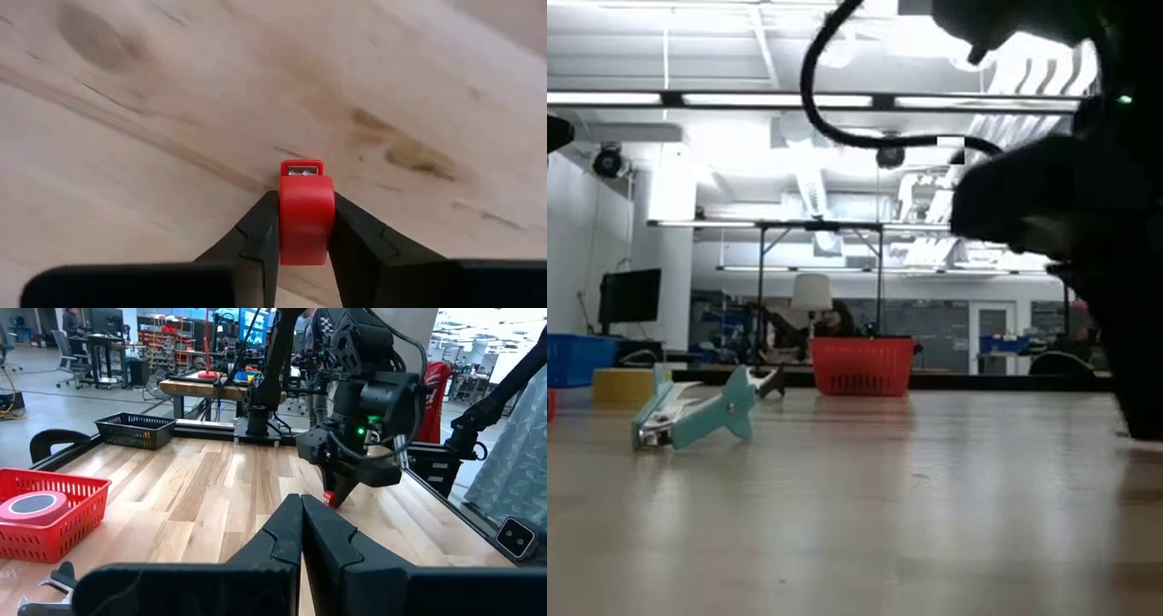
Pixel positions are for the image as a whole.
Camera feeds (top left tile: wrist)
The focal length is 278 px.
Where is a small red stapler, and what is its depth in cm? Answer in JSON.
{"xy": [305, 213], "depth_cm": 8.5}
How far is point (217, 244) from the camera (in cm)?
6.6
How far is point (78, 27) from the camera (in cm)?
10.0
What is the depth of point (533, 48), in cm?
9.3
